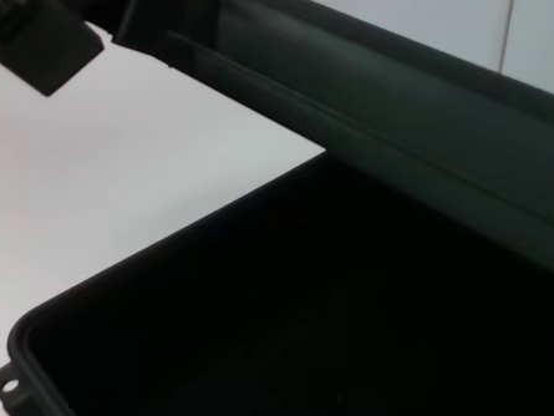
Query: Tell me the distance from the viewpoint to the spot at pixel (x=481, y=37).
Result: Roughly 53.9 cm.
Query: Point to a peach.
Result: This image doesn't seem to have a peach in it.
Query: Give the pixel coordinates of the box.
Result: (x=283, y=341)
